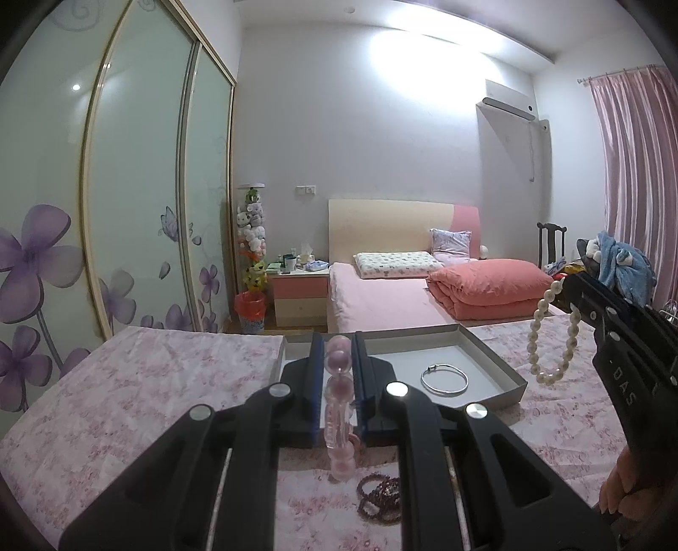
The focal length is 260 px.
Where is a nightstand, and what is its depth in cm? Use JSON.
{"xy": [300, 293], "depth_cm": 203.3}
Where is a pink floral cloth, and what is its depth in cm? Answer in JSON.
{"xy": [135, 404], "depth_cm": 24.8}
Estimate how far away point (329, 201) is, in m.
2.181
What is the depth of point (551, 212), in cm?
226.4
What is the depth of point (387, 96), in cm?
200.6
